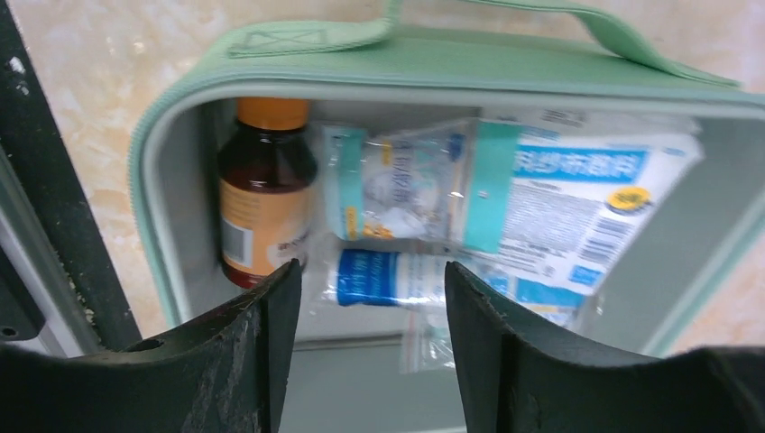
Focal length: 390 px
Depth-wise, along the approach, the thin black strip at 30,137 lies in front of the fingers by 7 centimeters.
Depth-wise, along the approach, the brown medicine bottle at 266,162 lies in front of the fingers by 4 centimeters.
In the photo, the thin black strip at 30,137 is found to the left of the gripper.
